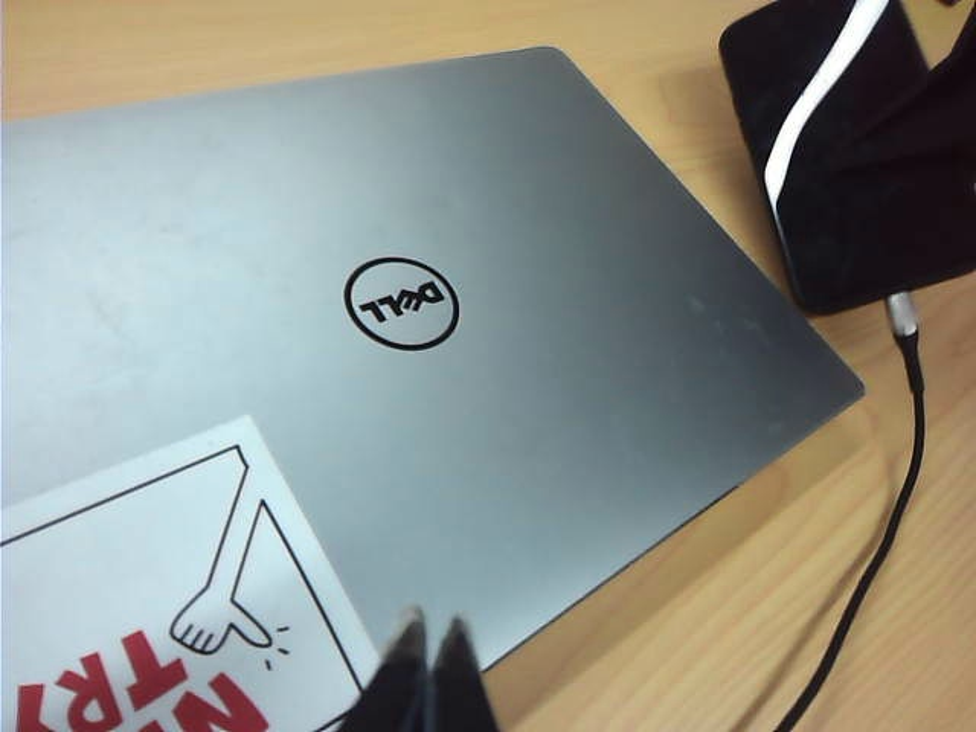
Operator: Gripper pointing at the silver laptop @ x=499, y=351 with under 1 cm of offset from its axis? True or false?
Robot: false
Operator: right of the claw: the white sticker @ x=174, y=598? True or false?
Robot: false
Operator: How far in front of the tool tip does the white sticker @ x=174, y=598 sit along the approach axis, ignoring sideways offset? Roughly is fine.
Robot: 6 cm
Operator: how far till the fingertips are even with the silver laptop @ x=499, y=351
Roughly is fine.
Robot: 15 cm
